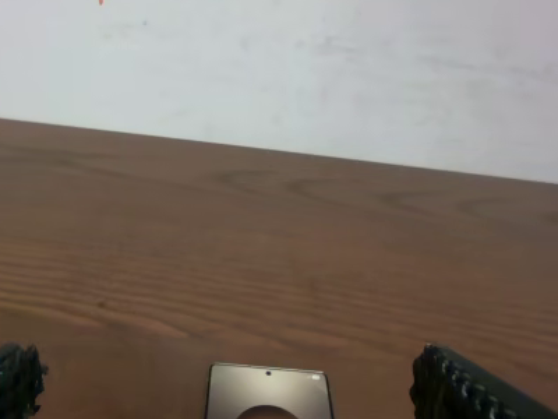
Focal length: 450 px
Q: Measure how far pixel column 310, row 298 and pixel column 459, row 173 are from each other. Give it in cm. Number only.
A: 37.5
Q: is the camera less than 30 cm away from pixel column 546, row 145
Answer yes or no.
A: No
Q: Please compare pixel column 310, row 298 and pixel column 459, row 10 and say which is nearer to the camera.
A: pixel column 310, row 298
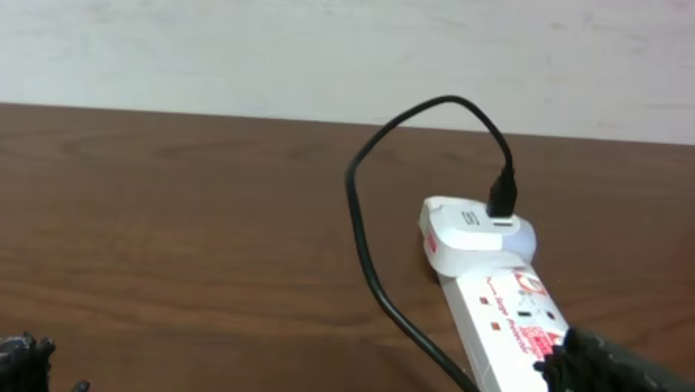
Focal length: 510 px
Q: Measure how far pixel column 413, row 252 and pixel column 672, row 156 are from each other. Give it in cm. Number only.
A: 40.4
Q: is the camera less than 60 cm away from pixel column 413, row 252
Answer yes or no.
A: Yes
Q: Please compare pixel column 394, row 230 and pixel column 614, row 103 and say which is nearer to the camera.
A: pixel column 394, row 230
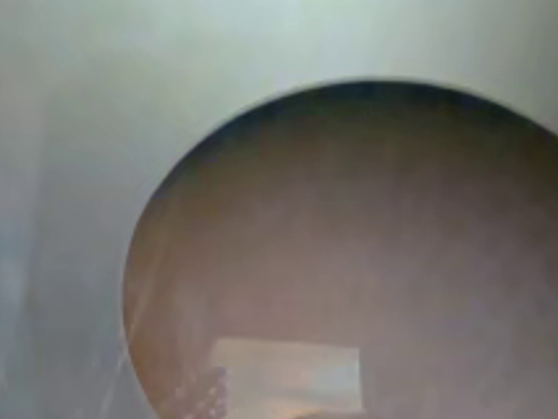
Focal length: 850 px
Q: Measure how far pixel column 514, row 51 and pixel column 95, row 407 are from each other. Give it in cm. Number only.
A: 5.2
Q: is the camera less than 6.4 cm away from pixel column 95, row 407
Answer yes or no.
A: No
